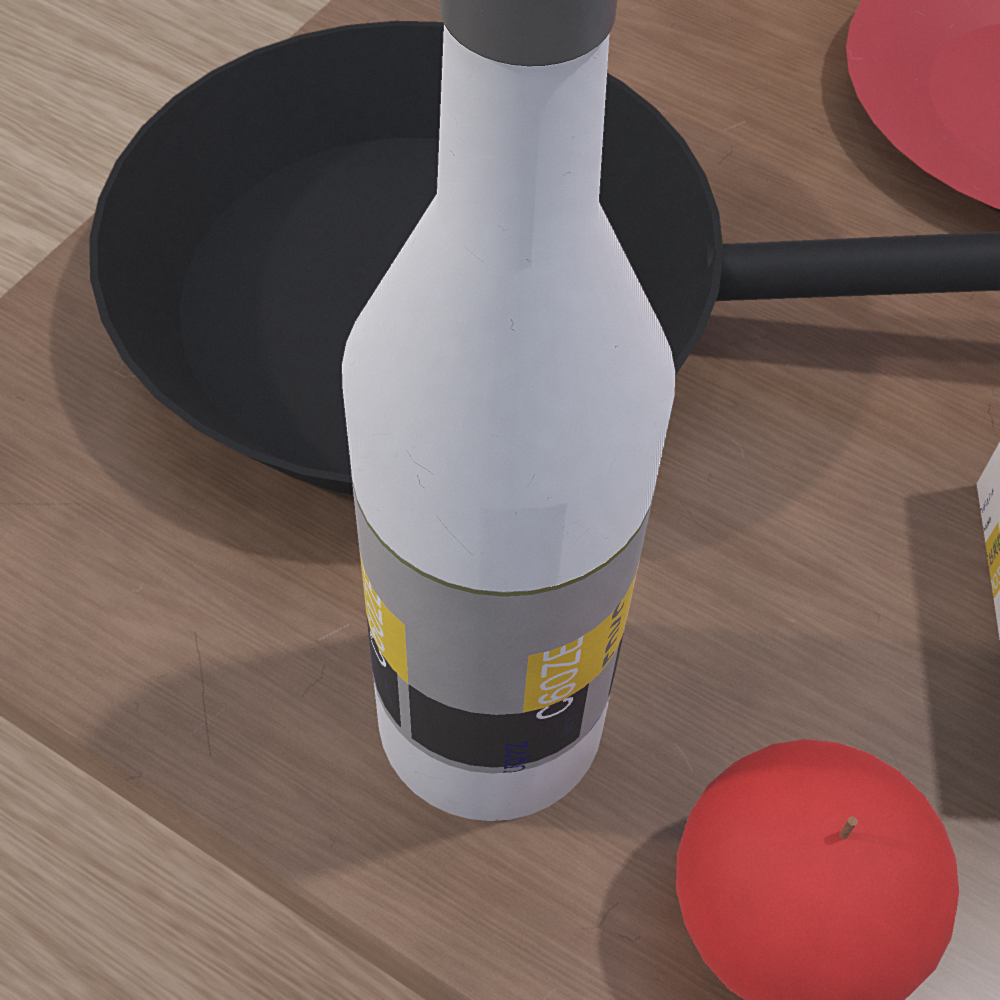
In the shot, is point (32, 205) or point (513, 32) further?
point (32, 205)

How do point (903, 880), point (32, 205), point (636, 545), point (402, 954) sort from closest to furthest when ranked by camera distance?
point (636, 545) → point (903, 880) → point (402, 954) → point (32, 205)

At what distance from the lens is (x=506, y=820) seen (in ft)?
1.499

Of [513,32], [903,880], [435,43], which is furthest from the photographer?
[435,43]

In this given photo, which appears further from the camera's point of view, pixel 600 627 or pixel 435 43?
pixel 435 43

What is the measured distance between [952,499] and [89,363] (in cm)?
33.6

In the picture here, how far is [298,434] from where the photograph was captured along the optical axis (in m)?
0.534

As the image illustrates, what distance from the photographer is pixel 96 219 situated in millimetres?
536

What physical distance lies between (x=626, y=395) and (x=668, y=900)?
0.209m

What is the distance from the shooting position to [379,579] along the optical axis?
0.359 meters

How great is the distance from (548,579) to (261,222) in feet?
1.039

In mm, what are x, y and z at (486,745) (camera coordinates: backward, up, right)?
(-406, -71, -4)

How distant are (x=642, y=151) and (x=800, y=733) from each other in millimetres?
250

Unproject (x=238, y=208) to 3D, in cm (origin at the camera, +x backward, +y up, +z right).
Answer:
(-59.7, 12.3, -11.1)

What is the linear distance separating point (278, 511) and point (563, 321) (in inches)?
10.27

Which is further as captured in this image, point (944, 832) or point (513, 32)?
point (944, 832)

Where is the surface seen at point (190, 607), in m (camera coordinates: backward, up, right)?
(-0.496, -0.038, -0.109)

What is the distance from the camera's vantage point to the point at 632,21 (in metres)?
0.678

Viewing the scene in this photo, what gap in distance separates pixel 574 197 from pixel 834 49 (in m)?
0.462

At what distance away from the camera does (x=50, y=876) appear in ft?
4.280

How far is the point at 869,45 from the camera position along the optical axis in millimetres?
648

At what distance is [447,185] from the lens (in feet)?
0.868

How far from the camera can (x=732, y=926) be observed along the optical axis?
384 mm
